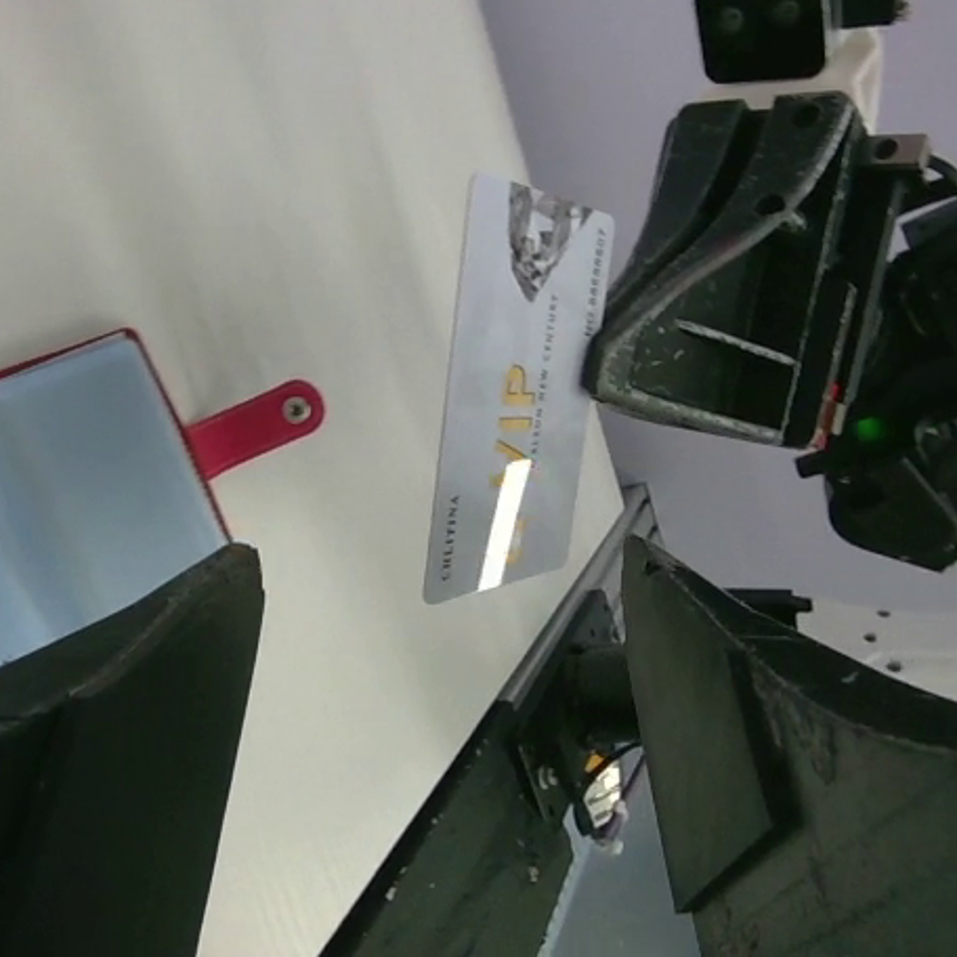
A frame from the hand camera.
Input: Is the silvery VIP credit card at x=536, y=248 sitting left or right of the fingertips?
Output: Right
Input: What's the approach-axis offset to the silvery VIP credit card at x=536, y=248 from the fingertips? Roughly is fine. Say it as you would aloud.
Output: Sixty-five millimetres
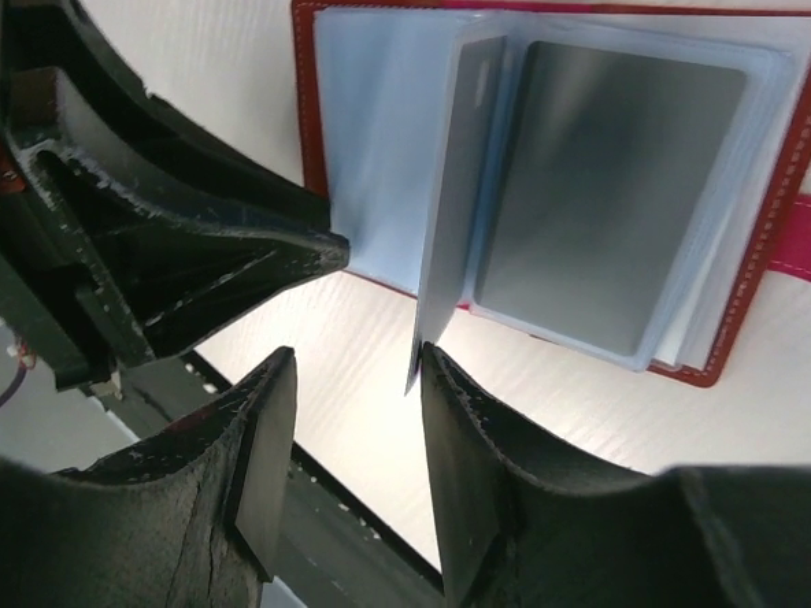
Input: Is the card holder at x=602, y=255 sitting left or right of the fingertips?
Output: Right
Input: What's the approach-axis offset to the card holder at x=602, y=255 from the fingertips? Roughly is fine. Say it as you would aloud.
Output: Thirty millimetres
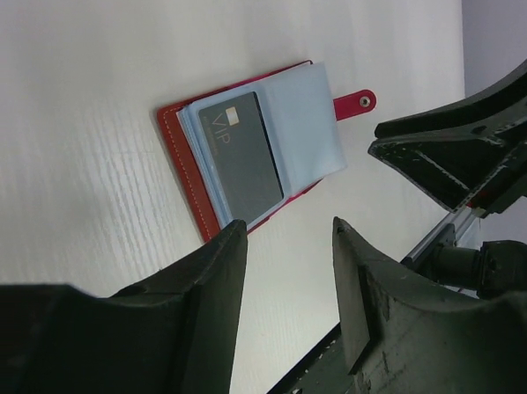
Input: Is the grey credit card at x=232, y=123 sitting left or right of the fingertips?
Output: Left
Input: What's the approach-axis offset to the grey credit card at x=232, y=123 from the fingertips? Roughly is fine. Say it as you would aloud.
Output: Ninety-nine millimetres
